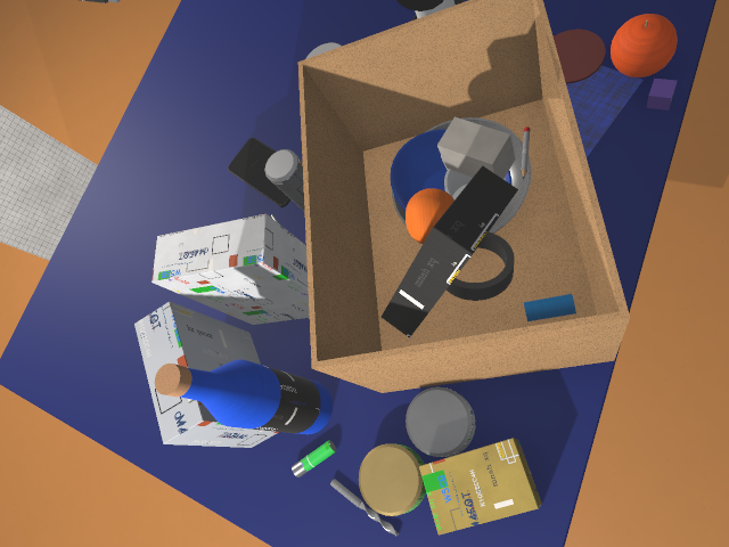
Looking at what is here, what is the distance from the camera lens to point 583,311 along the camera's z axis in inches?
26.32

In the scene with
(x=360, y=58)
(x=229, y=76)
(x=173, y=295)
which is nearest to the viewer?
(x=360, y=58)

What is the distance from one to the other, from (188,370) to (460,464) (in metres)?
0.323

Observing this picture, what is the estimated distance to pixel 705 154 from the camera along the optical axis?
1.478 meters

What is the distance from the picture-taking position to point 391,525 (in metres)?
0.669

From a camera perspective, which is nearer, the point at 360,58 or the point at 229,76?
the point at 360,58

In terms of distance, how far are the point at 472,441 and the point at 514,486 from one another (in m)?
0.098

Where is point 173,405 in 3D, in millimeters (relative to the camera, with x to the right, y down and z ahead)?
(-226, 156, 625)

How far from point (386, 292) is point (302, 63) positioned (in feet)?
1.093

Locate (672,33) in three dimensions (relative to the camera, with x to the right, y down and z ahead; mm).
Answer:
(398, -310, 682)

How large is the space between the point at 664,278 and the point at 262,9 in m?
1.203

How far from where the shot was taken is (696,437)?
1.279 metres

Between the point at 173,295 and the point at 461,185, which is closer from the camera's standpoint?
the point at 461,185

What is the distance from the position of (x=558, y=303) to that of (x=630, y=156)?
0.236 m

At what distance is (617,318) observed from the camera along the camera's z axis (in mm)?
450

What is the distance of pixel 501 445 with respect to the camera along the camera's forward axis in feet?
1.965

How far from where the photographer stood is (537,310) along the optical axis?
665 millimetres

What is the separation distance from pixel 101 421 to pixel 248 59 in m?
0.725

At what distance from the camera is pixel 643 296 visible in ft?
4.658

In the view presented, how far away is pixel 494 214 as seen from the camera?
461 mm

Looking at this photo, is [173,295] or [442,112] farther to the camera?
[173,295]

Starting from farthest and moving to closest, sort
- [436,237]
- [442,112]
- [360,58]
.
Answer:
[442,112]
[360,58]
[436,237]

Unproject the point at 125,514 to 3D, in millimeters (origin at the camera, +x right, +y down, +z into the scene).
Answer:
(-807, 814, 1782)
